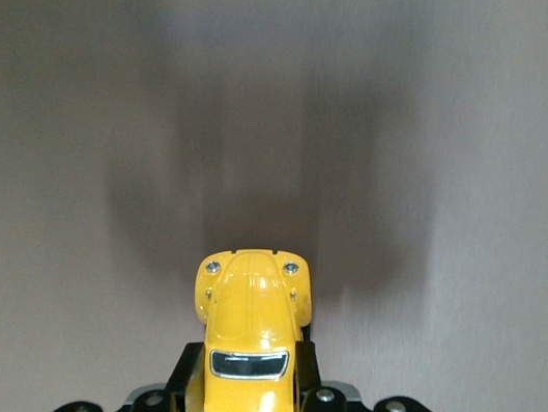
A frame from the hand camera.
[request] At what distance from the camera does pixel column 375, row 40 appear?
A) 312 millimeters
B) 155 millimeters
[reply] B
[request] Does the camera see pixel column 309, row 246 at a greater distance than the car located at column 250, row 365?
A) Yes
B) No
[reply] A
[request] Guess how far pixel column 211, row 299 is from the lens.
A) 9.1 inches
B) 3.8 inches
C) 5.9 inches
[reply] C
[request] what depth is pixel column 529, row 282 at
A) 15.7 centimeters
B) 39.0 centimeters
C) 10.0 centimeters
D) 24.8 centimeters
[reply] A
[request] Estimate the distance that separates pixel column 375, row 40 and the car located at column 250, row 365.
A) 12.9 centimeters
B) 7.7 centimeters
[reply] A
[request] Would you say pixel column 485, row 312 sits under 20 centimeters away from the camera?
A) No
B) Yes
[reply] B
